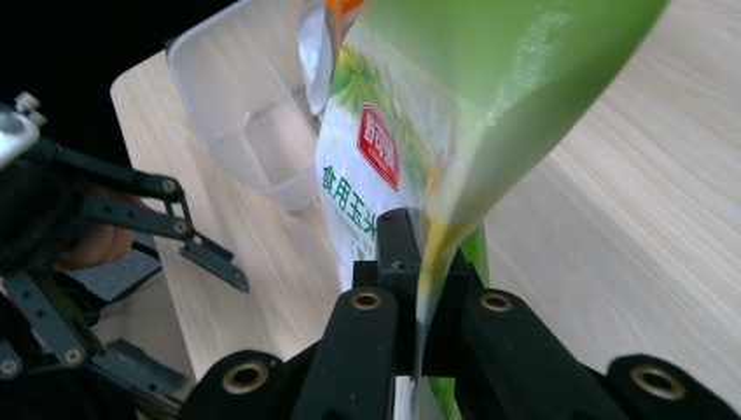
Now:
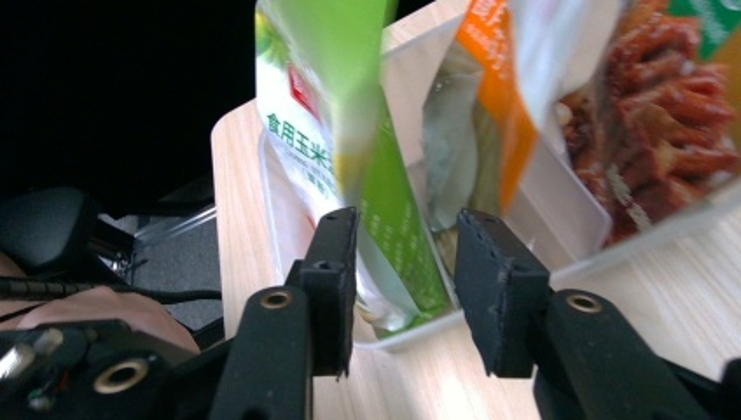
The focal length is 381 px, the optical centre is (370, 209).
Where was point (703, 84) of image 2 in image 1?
out of view
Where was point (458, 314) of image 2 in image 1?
hidden
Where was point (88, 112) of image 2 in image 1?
out of view
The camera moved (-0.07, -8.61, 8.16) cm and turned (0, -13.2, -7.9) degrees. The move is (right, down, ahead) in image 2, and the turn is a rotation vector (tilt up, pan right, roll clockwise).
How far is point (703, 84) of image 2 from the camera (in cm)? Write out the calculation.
In image 1: out of view, so can't triangulate
Depth ≈ 14.3 cm
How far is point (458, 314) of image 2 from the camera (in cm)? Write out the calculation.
In image 1: hidden, so can't triangulate
Depth ≈ 18.0 cm
